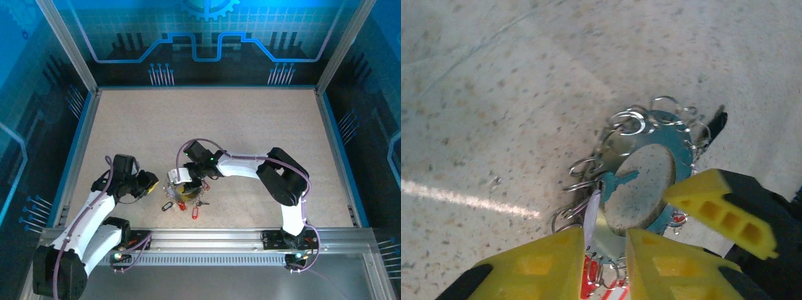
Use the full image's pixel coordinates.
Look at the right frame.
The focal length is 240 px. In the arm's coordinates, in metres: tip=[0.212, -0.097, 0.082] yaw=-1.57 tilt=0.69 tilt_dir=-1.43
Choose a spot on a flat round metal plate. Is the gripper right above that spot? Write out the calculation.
Flat round metal plate: at (681, 142)
Going straight down, the gripper lands at: (531, 173)
Offset right in the image ≈ 0.142 m
Offset up in the image ≈ -0.012 m (measured in the arm's xy plane; from this camera angle, the point appears above the landing spot)
Image right, in the arm's axes = (cos(yaw), sin(yaw)) = (cos(-1.57), sin(-1.57)) = (0.001, -1.000)
Image up, in the arm's axes = (-sin(yaw), cos(yaw)) = (1.000, 0.001)
Move = offset right × image right + offset up × image up = 0.142 × (0.001, -1.000) + (-0.012) × (1.000, 0.001) = (-0.012, -0.142) m
Target = tip + move = (0.212, -0.097) + (-0.012, -0.142) = (0.200, -0.239) m
Length of the move = √((-0.012)² + (-0.142)²) = 0.143 m
Lined up (within 0.02 m)? 0.143 ≥ 0.02, so no
